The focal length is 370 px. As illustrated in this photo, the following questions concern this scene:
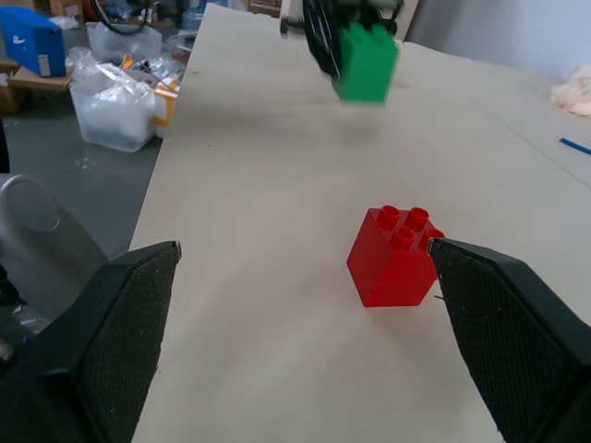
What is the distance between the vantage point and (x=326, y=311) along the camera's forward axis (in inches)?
6.58

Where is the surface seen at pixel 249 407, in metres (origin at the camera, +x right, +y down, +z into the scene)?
(-0.014, 0.064, 0.125)

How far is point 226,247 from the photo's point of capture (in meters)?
0.188

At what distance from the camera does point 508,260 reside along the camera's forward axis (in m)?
0.076

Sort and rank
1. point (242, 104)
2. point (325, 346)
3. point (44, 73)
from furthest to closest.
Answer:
point (44, 73) > point (242, 104) > point (325, 346)

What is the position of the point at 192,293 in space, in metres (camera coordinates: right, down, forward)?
(-0.043, 0.032, 0.161)

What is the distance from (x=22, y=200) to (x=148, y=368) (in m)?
0.332

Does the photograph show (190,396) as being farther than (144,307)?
Yes

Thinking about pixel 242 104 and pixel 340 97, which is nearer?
pixel 340 97

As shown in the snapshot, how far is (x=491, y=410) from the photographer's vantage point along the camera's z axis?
0.243 feet

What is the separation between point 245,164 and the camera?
0.842 feet

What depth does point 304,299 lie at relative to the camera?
0.171 m

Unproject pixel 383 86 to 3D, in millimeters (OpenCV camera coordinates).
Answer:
(64, -93, 248)

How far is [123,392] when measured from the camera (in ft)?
0.214

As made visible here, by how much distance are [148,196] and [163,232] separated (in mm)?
32

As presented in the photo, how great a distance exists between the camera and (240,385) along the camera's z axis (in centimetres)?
13.1

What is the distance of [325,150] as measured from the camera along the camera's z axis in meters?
0.295

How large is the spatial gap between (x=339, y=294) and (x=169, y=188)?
0.388 ft

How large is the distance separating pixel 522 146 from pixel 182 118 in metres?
0.362

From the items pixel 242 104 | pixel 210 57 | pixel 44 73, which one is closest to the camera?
pixel 242 104

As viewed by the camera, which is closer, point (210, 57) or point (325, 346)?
point (325, 346)

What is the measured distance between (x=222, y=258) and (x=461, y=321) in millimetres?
121
